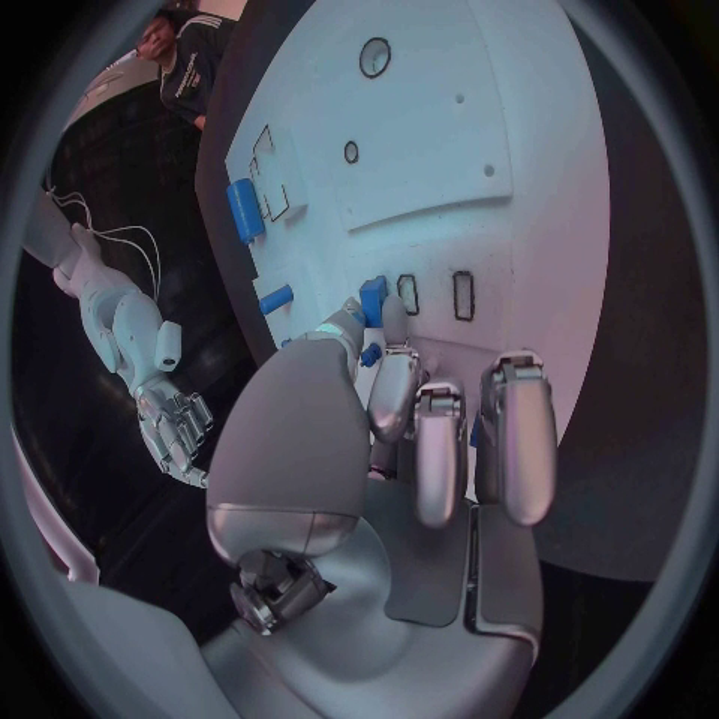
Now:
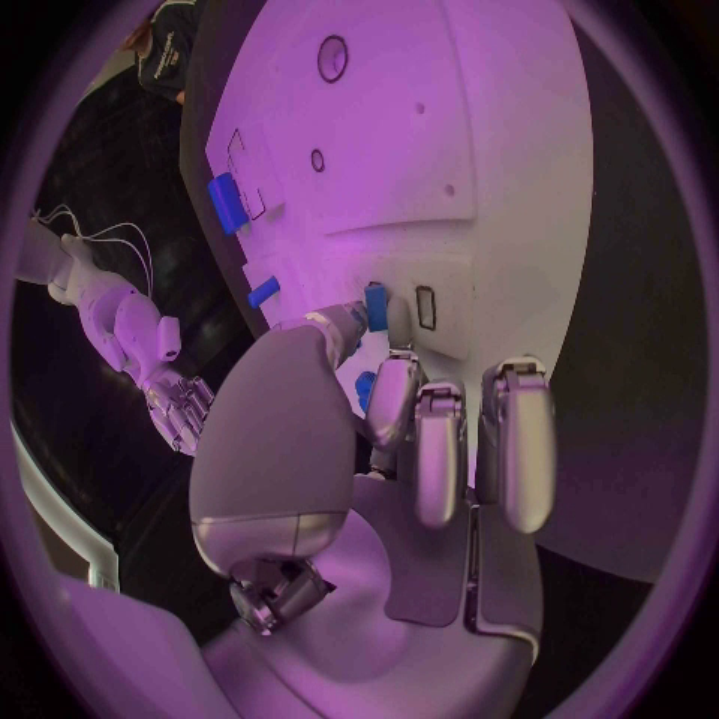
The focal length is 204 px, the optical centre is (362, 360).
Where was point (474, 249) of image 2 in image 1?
[510, 230]
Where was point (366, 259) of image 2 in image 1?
[398, 251]
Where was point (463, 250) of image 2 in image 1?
[500, 233]
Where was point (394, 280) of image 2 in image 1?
[428, 270]
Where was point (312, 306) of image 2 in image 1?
[325, 315]
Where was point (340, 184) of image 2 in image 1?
[374, 174]
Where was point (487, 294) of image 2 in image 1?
[524, 276]
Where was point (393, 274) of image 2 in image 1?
[427, 263]
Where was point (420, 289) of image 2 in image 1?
[457, 275]
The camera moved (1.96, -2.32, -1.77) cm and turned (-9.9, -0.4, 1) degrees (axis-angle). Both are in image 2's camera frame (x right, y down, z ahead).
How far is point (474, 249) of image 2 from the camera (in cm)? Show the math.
Match in image 1: (510, 230)
Lens distortion: too large to triangulate
Depth ≈ 8.6 cm
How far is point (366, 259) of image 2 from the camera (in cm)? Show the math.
Match in image 1: (398, 251)
Lens distortion: too large to triangulate
Depth ≈ 12.7 cm
